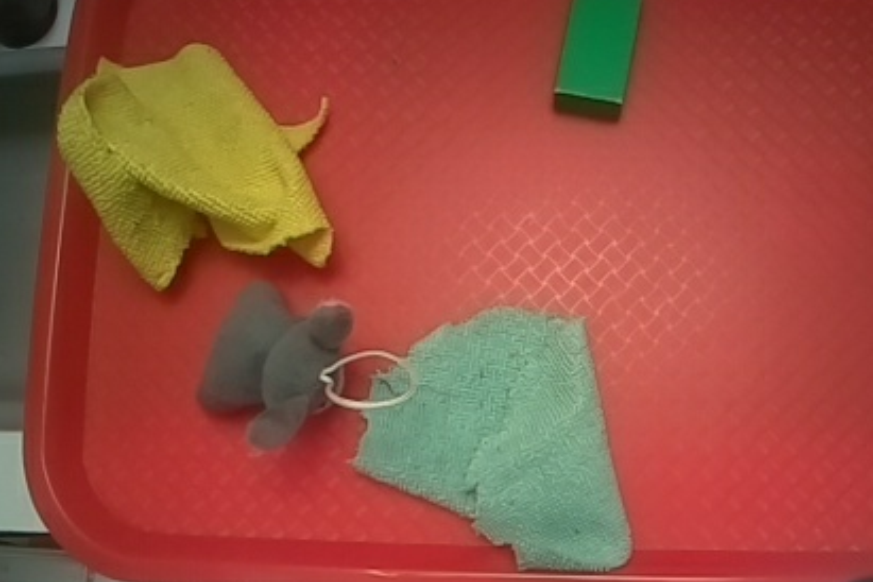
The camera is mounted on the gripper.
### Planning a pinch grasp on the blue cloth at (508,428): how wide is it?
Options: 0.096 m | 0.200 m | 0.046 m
0.096 m

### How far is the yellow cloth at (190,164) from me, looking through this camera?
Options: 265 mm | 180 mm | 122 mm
265 mm

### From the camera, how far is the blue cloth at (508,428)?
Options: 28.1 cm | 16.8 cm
28.1 cm

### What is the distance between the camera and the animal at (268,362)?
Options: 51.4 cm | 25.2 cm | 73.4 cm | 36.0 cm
25.2 cm

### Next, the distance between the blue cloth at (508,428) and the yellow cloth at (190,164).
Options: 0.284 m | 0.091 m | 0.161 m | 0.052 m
0.161 m

